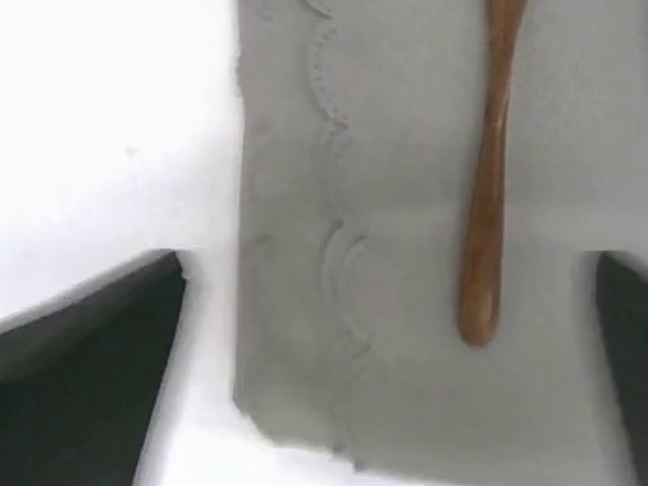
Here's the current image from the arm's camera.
[request] What's the distance to the slim brown wooden fork at pixel 496,81 from the camera position? Roughly is fine.
[reply] Approx. 23 cm.
[request] If I'm looking through this camera, how far away is the point at 556,155? Roughly is fine.
[reply] Approx. 22 cm.
[request] What distance separates the point at 564,294 from the camera? Roughly is fine.
[reply] Approx. 23 cm.
[request] How much distance separates the camera from the point at 405,200? Roughly is fine.
[reply] Approx. 24 cm.
[request] Depth reading at the point at 511,196? Roughly is fine.
[reply] Approx. 23 cm.
[request] Depth to the point at 460,383, please. Roughly is fine.
[reply] Approx. 24 cm.
[request] The point at 635,46: more than 40 cm from the lens or not? Answer yes or no.
[reply] No.
